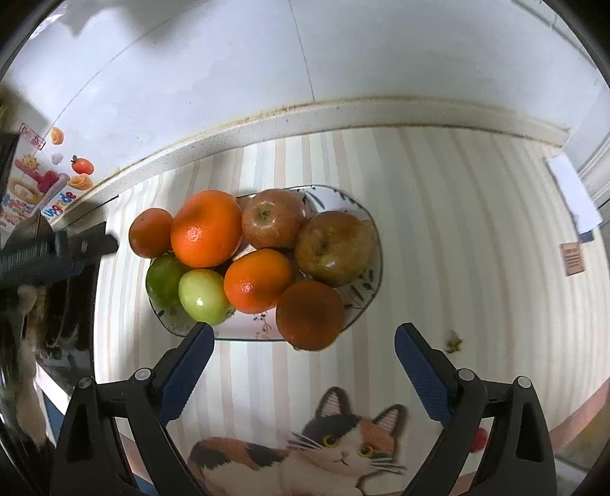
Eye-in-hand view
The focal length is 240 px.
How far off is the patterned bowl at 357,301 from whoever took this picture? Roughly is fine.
21 cm
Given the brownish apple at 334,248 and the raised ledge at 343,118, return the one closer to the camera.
the brownish apple
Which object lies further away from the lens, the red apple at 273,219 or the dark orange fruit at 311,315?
the red apple
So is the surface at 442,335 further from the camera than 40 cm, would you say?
nope
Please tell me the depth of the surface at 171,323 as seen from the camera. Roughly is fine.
23 cm
